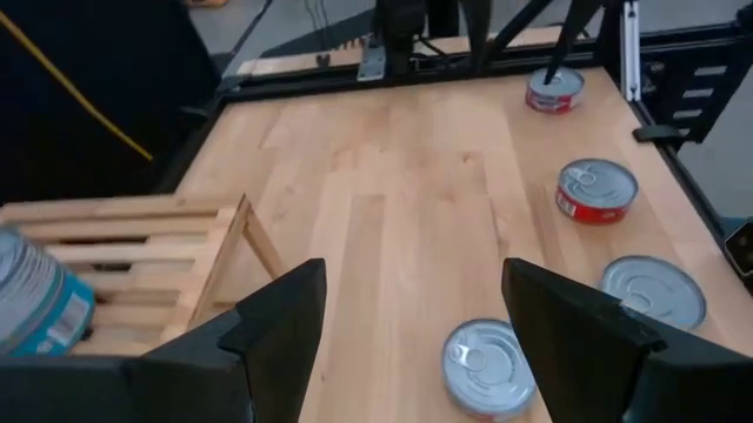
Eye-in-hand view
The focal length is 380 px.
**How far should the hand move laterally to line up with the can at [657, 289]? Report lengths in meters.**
Around 0.252 meters right.

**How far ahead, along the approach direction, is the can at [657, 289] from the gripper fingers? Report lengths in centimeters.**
Still 21.7 centimeters.

